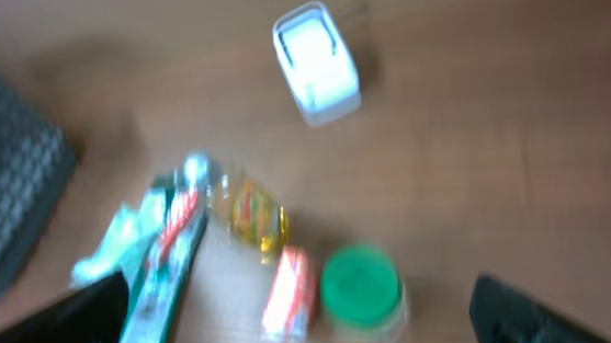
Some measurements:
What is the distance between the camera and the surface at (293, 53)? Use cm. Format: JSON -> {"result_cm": 51.5}
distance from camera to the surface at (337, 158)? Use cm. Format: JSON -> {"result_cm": 48.2}
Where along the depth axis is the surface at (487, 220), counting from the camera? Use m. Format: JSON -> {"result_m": 0.371}
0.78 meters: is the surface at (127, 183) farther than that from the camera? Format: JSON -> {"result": false}
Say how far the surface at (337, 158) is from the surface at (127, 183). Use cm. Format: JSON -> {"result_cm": 38.3}
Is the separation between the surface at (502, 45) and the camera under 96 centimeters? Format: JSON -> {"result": true}
